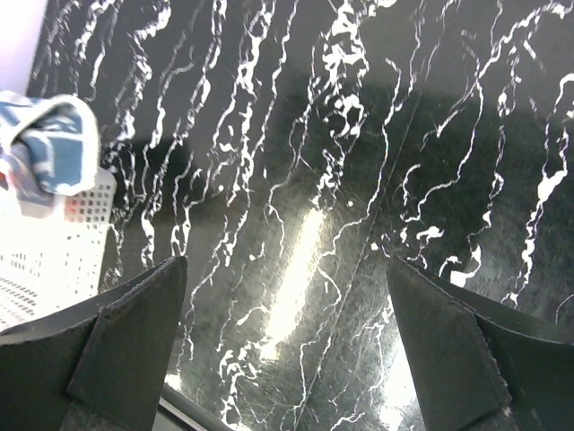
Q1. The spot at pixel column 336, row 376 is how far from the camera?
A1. 14.1 in

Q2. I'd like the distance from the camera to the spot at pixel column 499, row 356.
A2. 2.8 in

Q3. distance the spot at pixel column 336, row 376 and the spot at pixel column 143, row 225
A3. 11.9 in

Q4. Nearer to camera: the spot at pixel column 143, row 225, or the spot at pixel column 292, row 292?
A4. the spot at pixel column 292, row 292

